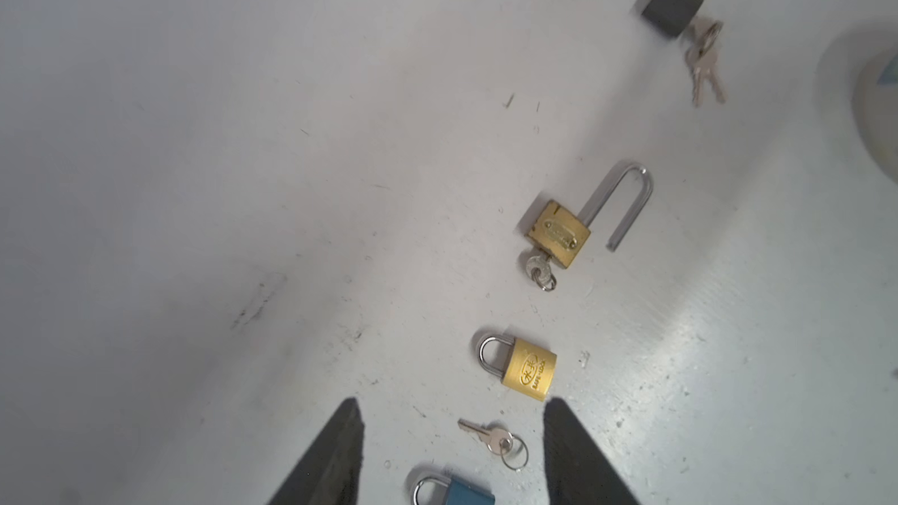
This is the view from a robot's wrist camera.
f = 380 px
For the key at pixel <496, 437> versus the large brass padlock at pixel <560, 234> in the camera frame, the vertical direction is down.
To line up with the key, the gripper should sidestep right.
From the large brass padlock at pixel <560, 234>, the jaws are off to the left as seen in the photo.
The answer for where the small brass padlock at pixel <526, 376> is vertically in the image relative to the large brass padlock at pixel <560, 234> is down.
To come in line with the gripper, the small brass padlock at pixel <526, 376> has to travel across the image to the left.
